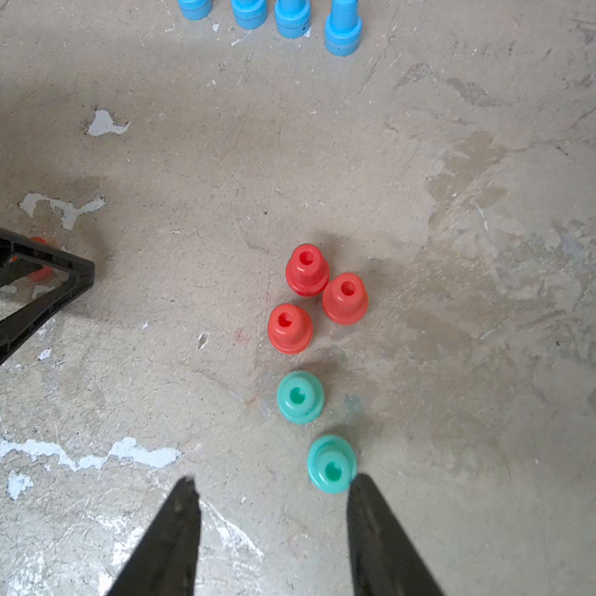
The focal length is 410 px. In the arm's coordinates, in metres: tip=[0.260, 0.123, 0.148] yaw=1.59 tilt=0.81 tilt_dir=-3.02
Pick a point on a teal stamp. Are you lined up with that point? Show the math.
Teal stamp: at (331, 463)
Where the gripper would land if lowered straight down: (297, 455)
Offset right in the picture ≈ 0.017 m
Offset up in the picture ≈ -0.001 m
Picture right, in the arm's axes = (cos(yaw), sin(yaw)) = (cos(1.59), sin(1.59)) = (-0.019, 1.000)
Picture up, in the arm's axes = (-sin(yaw), cos(yaw)) = (-1.000, -0.019)
Move = offset right × picture right + offset up × picture up = 0.017 × (-0.019, 1.000) + (-0.001) × (-1.000, -0.019) = (0.001, 0.017) m
Target = tip + move = (0.260, 0.123) + (0.001, 0.017) = (0.261, 0.140) m
Length of the move = √(0.001² + 0.017²) = 0.017 m
Lined up (within 0.02 m)? 0.017 < 0.02, so yes
